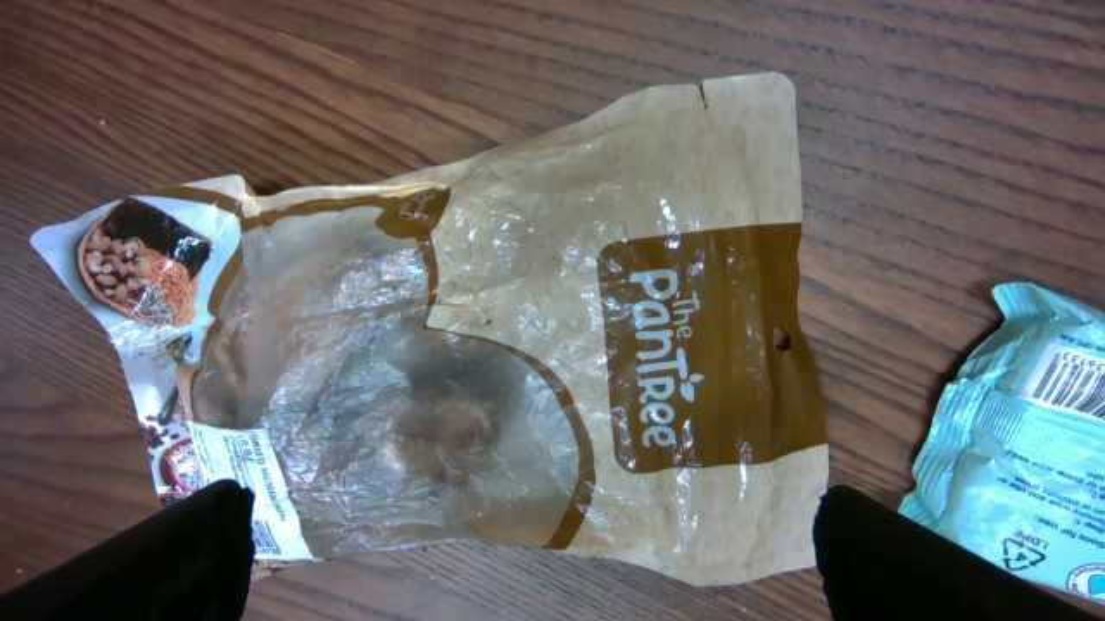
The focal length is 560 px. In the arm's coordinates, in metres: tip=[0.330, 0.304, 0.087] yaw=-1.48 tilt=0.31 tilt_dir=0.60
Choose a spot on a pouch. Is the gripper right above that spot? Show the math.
Pouch: at (520, 347)
Where the gripper would land: (586, 390)
Error right in the picture ≈ -0.019 m
Error up in the picture ≈ 0.012 m
Picture right, in the arm's axes = (cos(yaw), sin(yaw)) = (cos(-1.48), sin(-1.48)) = (0.091, -0.996)
Picture up, in the arm's axes = (-sin(yaw), cos(yaw)) = (0.996, 0.091)
Move = error right · picture right + error up · picture up = -0.019 · (0.091, -0.996) + 0.012 · (0.996, 0.091) = (0.010, 0.020) m
Target = tip + move = (0.330, 0.304) + (0.010, 0.020) = (0.340, 0.324) m
Distance to move = √(0.010² + 0.020²) = 0.022 m
Lined up (within 0.02 m)? 0.022 ≥ 0.02, so no
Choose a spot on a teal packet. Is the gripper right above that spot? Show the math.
Teal packet: at (1019, 433)
Where the gripper would land: (586, 390)
Error right in the picture ≈ 0.115 m
Error up in the picture ≈ -0.005 m
Picture right, in the arm's axes = (cos(yaw), sin(yaw)) = (cos(-1.48), sin(-1.48)) = (0.091, -0.996)
Picture up, in the arm's axes = (-sin(yaw), cos(yaw)) = (0.996, 0.091)
Move = error right · picture right + error up · picture up = 0.115 · (0.091, -0.996) + (-0.005) · (0.996, 0.091) = (0.005, -0.115) m
Target = tip + move = (0.330, 0.304) + (0.005, -0.115) = (0.335, 0.189) m
Distance to move = √(0.005² + (-0.115)²) = 0.115 m
Lined up (within 0.02 m)? 0.115 ≥ 0.02, so no
